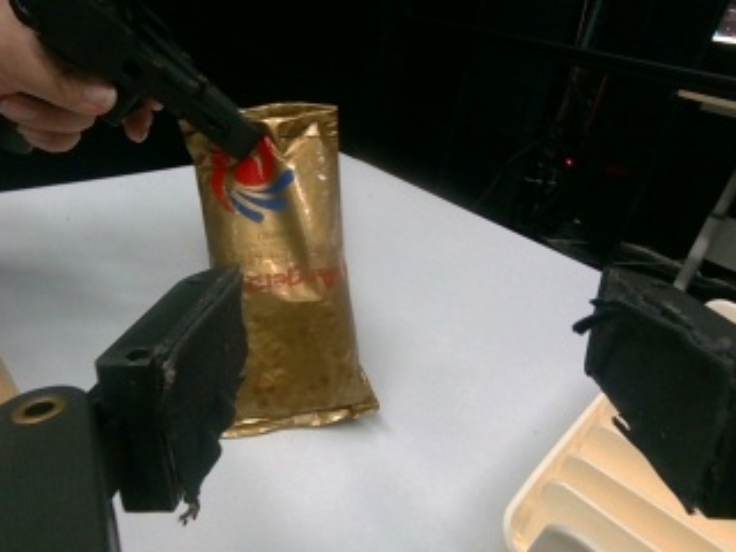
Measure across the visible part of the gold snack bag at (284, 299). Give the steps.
True size ≈ 19.3 cm
Endpoints: (257, 106), (303, 427)
Apparent size = √((303 − 257)² + (427 − 106)²) = 324 px
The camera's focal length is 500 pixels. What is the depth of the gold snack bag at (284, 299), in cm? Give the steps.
Distance from the camera = focal length × true size / apparent size = 500 × 19.3 / 324 = 29.8 cm
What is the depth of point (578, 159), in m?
2.002
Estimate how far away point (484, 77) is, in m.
1.727
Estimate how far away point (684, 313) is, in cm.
7.9
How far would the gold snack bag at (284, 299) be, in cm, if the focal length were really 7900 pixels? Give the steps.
Distance from the camera = focal length × true size / apparent size = 7900 × 19.3 / 324 = 470.6 cm
